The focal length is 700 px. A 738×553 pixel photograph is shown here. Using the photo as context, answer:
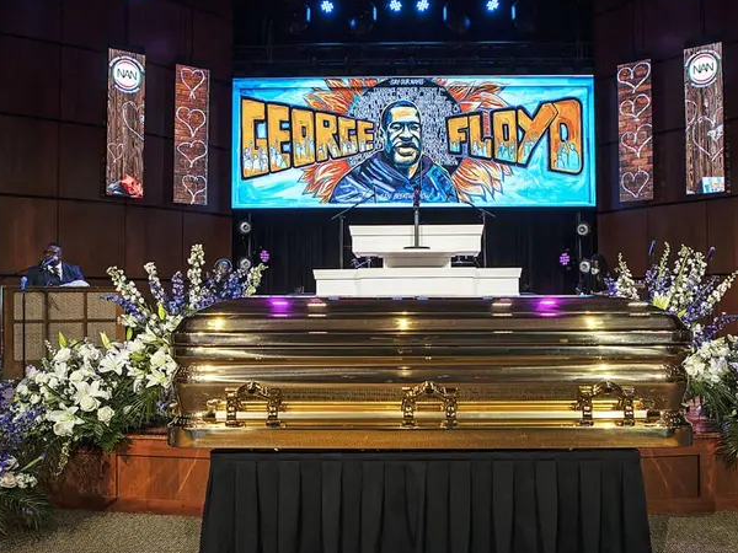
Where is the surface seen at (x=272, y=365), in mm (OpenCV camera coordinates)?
(-260, 241, 1924)

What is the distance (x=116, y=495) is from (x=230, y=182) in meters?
7.35

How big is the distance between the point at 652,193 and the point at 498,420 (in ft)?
27.0

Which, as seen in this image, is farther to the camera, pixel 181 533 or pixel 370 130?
pixel 370 130

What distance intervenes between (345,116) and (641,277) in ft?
15.5

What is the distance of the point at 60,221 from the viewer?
8740 mm

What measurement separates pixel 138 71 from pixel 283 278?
3494mm

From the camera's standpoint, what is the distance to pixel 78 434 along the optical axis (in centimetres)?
317

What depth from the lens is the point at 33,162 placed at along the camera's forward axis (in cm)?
862

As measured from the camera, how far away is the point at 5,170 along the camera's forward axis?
8.45m

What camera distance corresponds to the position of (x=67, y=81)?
348 inches

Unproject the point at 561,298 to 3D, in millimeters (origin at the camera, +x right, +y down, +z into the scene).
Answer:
(624, 70, 2238)

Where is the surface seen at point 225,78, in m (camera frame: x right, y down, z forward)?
(-2.06, -2.87, 10.13)

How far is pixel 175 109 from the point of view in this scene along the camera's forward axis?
9625 millimetres

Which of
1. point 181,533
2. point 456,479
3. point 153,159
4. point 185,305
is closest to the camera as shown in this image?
point 456,479

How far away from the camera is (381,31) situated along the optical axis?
10.2 m

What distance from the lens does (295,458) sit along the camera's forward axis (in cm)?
225

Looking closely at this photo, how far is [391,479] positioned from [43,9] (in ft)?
28.2

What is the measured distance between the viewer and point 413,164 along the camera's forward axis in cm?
1005

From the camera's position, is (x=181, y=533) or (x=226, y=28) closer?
(x=181, y=533)

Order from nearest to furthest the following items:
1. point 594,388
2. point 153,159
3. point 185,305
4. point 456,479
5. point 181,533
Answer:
point 594,388, point 456,479, point 181,533, point 185,305, point 153,159

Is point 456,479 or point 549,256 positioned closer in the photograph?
point 456,479

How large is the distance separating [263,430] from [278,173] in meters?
8.52
